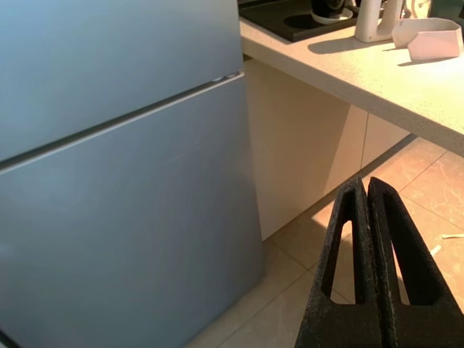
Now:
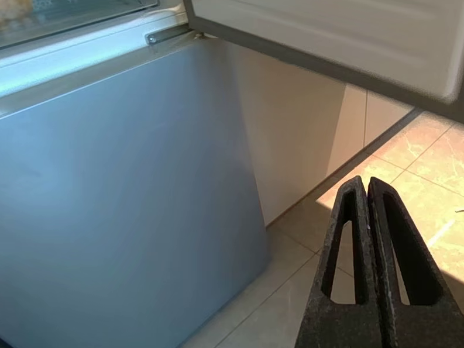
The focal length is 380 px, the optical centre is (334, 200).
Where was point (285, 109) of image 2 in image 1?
[289, 136]
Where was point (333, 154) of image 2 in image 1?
[331, 176]
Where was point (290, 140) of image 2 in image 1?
[292, 164]
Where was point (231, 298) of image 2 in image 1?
[225, 308]
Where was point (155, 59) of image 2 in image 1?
[176, 101]
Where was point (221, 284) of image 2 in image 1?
[217, 296]
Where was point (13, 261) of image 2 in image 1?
[36, 277]
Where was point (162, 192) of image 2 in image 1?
[171, 215]
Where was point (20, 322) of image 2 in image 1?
[36, 329]
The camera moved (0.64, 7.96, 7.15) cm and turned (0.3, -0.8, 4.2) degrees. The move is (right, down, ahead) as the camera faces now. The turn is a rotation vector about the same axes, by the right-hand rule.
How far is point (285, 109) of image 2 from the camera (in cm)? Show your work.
Match in image 1: (289, 136)
Lens distortion: small
Corrected for the turn = (289, 136) rotated by (-0.3, 0.8, -4.2) degrees = (290, 141)
Parallax in y = 141 - 109 = 32 px
Pixels from centre = 141 - 200 = -59 px
Depth = (focal length * move down - pixels from centre * move ahead) / parallax = (380 * 7.96 - (-59) * 7.15) / 32 = (3024.8 - (-421.85)) / 32 = 3446.65 / 32 = 107.7 cm
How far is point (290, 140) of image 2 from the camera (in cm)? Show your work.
Match in image 1: (292, 164)
Lens distortion: small
Corrected for the turn = (292, 164) rotated by (-0.3, 0.8, -4.2) degrees = (295, 169)
Parallax in y = 169 - 140 = 29 px
Pixels from centre = 169 - 200 = -31 px
Depth = (focal length * move down - pixels from centre * move ahead) / parallax = (380 * 7.96 - (-31) * 7.15) / 29 = (3024.8 - (-221.65)) / 29 = 3246.45 / 29 = 111.9 cm
